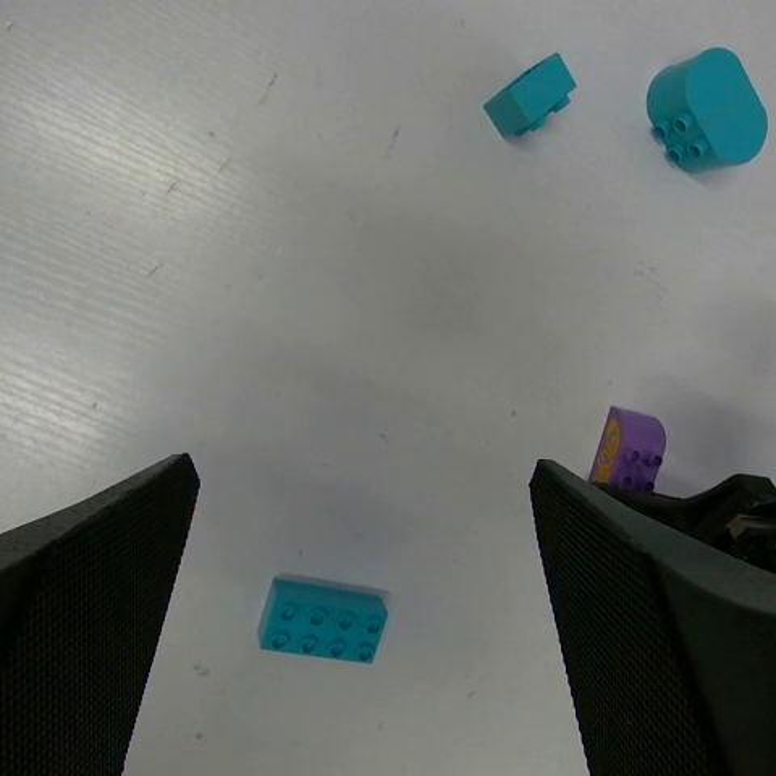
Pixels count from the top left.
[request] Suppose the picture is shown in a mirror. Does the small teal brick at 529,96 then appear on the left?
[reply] yes
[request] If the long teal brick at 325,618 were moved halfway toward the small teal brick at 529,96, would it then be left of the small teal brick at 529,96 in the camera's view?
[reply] yes
